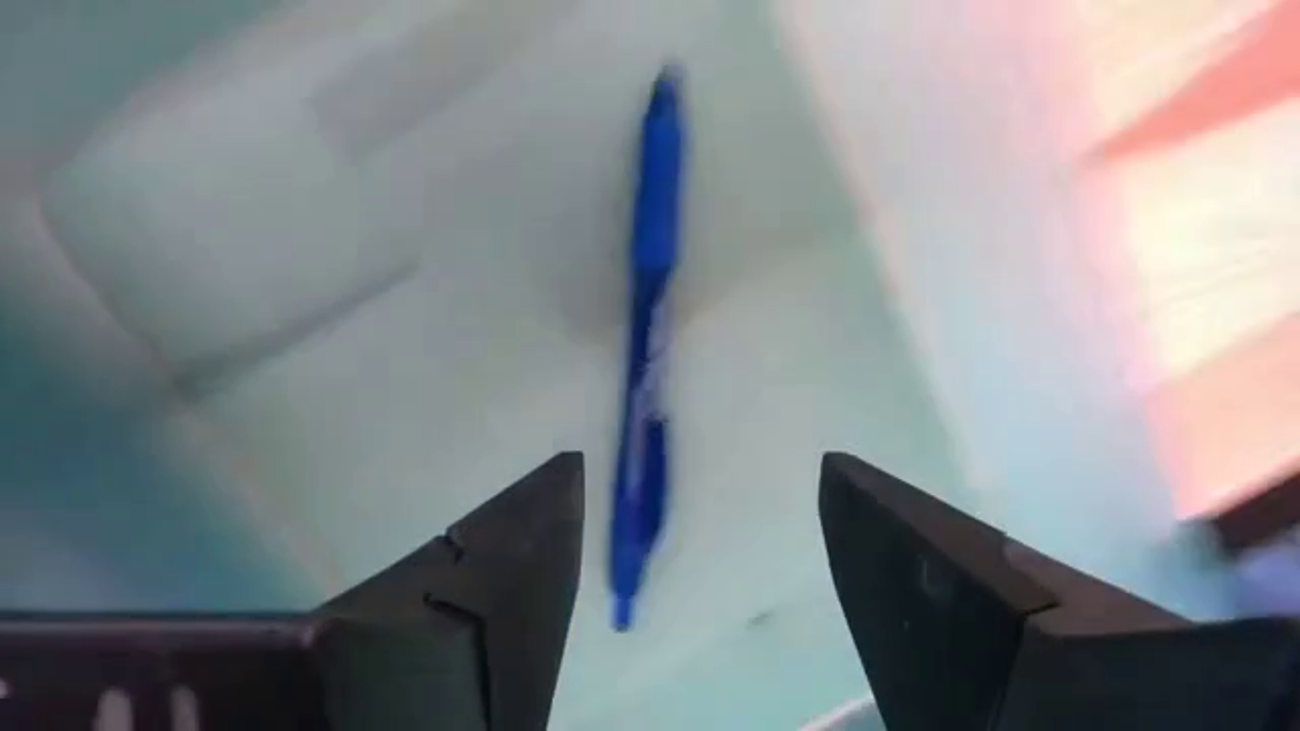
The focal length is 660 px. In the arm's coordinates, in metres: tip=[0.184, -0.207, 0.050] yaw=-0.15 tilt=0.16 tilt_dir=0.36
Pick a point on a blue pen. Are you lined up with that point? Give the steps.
Blue pen: at (648, 348)
Spot straight below the gripper: (660, 382)
Error right in the picture ≈ -0.002 m
Error up in the picture ≈ 0.010 m
Picture right, in the arm's axes = (cos(yaw), sin(yaw)) = (cos(-0.15), sin(-0.15)) = (0.989, -0.149)
Picture up, in the arm's axes = (-sin(yaw), cos(yaw)) = (0.149, 0.989)
Move = error right * picture right + error up * picture up = -0.002 * (0.989, -0.149) + 0.010 * (0.149, 0.989) = (0.000, 0.010) m
New position = tip + move = (0.184, -0.207) + (0.000, 0.010) = (0.184, -0.197) m
Distance to move = sqrt(0.000^2 + 0.010^2) = 0.010 m
Lined up (within 0.02 m)? 0.010 < 0.02, so yes
